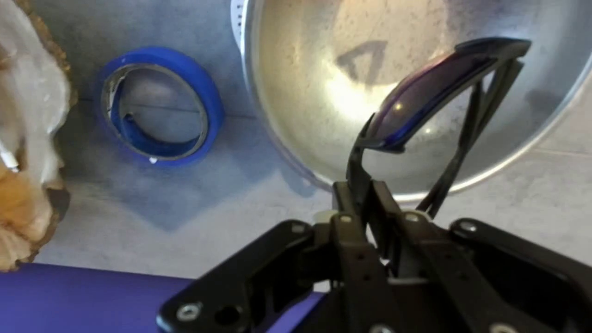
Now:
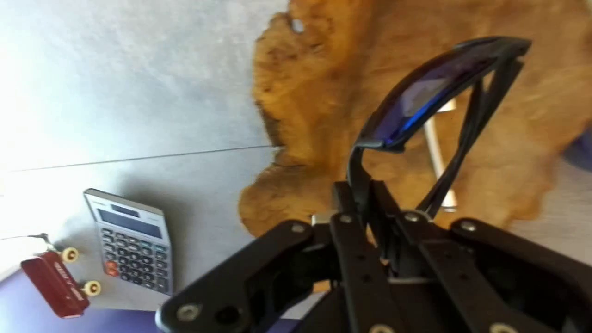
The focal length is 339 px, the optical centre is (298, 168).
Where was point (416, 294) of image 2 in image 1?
on the gripper
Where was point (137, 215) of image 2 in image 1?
out of view
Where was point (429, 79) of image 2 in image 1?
moved
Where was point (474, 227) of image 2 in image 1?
on the gripper
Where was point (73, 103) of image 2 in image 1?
out of view
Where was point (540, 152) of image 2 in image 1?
[48, 132]
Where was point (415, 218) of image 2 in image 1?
on the gripper
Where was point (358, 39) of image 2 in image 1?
out of view
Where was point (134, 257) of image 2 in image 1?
out of view
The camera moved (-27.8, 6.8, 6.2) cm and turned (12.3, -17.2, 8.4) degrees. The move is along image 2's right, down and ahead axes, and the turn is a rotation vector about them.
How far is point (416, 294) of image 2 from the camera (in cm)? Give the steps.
In image 1: it moves with the camera, so can't triangulate
Estimated depth ~ 9.1 cm
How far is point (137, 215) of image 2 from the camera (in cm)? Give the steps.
In image 1: out of view, so can't triangulate
Estimated depth ~ 38.4 cm
